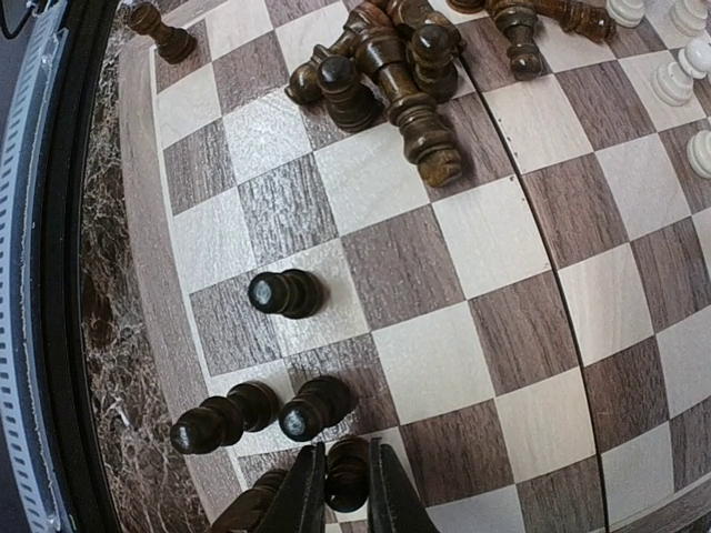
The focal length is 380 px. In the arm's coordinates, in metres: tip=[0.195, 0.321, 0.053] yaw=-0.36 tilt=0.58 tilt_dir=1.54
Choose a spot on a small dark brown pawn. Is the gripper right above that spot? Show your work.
Small dark brown pawn: pixel (347, 482)
Spot straight below the gripper: (358, 439)
Offset right in the image ≈ 0.004 m
Offset up in the image ≈ -0.001 m
Image right, in the arm's axes = (cos(yaw), sin(yaw)) = (cos(-0.36), sin(-0.36)) = (0.936, -0.352)
Image up, in the arm's axes = (-sin(yaw), cos(yaw)) = (0.352, 0.936)
Move = offset right · image right + offset up · image up = 0.004 · (0.936, -0.352) + (-0.001) · (0.352, 0.936) = (0.003, -0.002) m
Goal = tip + move = (0.195, 0.321) + (0.003, -0.002) = (0.198, 0.319) m
Distance to move = √(0.003² + (-0.002)²) = 0.004 m
Lined up (within 0.02 m)? 0.004 < 0.02, so yes
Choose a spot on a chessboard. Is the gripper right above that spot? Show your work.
Chessboard: pixel (514, 319)
Spot straight below the gripper: (358, 439)
Offset right in the image ≈ 0.047 m
Offset up in the image ≈ 0.037 m
Image right, in the arm's axes = (cos(yaw), sin(yaw)) = (cos(-0.36), sin(-0.36)) = (0.936, -0.352)
Image up, in the arm's axes = (-sin(yaw), cos(yaw)) = (0.352, 0.936)
Move = offset right · image right + offset up · image up = 0.047 · (0.936, -0.352) + 0.037 · (0.352, 0.936) = (0.057, 0.018) m
Goal = tip + move = (0.195, 0.321) + (0.057, 0.018) = (0.252, 0.339) m
Distance to move = √(0.057² + 0.018²) = 0.060 m
Lined up (within 0.02 m)? 0.060 ≥ 0.02, so no
